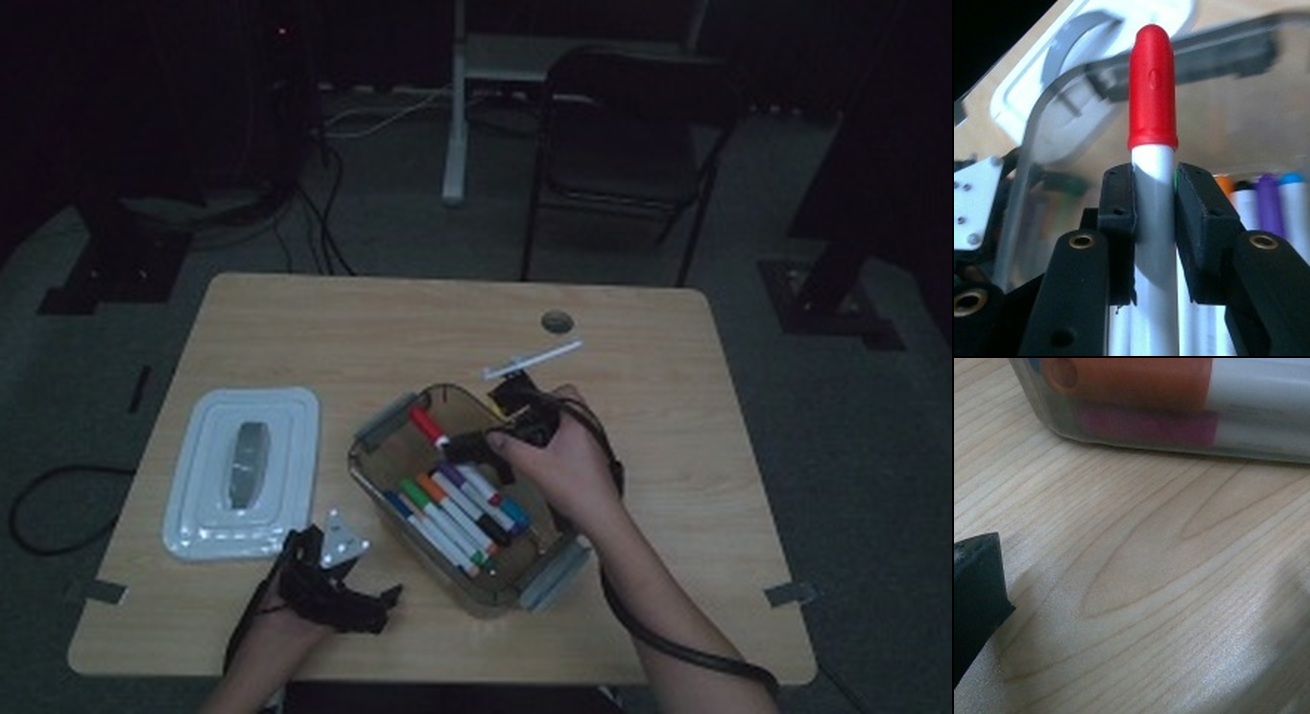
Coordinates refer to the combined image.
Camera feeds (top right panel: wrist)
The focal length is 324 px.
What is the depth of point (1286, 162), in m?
0.241
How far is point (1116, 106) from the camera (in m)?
0.200
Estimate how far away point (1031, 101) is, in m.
0.379
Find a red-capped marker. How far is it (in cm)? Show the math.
Pixel: (1152, 95)
Opposite edges: (1129, 86), (1174, 86)
Apparent size = 1174 − 1129 = 45 px
Physical size ≈ 1.6 cm
Distance from the camera = focal length × physical size / apparent size = 324 × 1.6 / 45 = 11.5 cm
